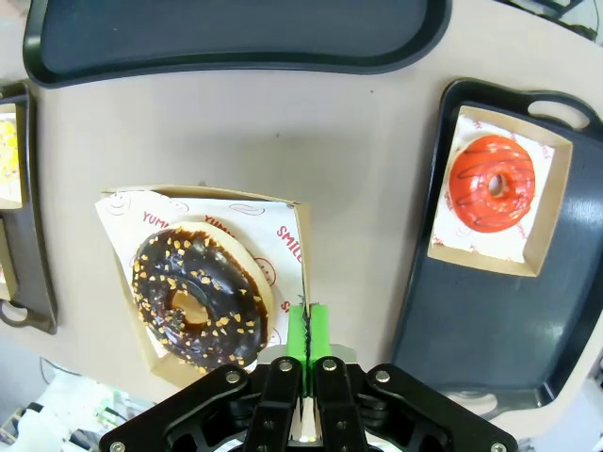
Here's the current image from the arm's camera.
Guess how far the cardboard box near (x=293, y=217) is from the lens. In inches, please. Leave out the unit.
6
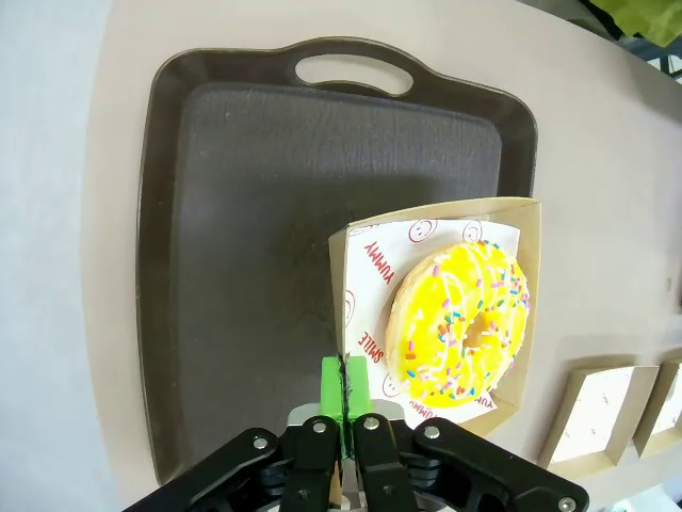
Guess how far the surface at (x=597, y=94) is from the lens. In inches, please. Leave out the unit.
11
